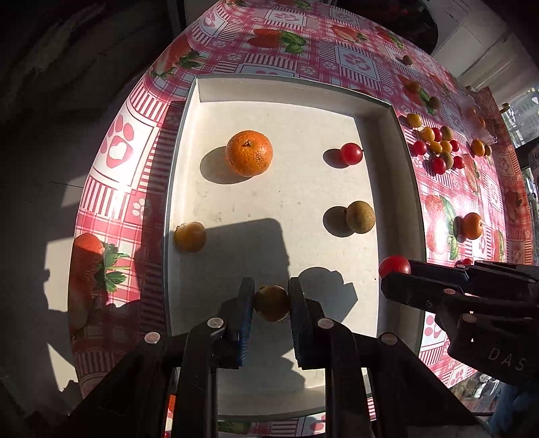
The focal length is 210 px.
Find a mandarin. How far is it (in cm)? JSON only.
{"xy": [248, 153], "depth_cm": 14.3}
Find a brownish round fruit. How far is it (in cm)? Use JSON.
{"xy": [360, 216], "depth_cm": 15.6}
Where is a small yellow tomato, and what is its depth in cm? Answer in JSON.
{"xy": [189, 237], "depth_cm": 13.9}
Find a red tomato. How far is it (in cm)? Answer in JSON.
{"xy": [351, 153], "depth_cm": 17.1}
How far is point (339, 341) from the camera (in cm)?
6.7
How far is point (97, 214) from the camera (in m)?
0.125
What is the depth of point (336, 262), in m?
0.169
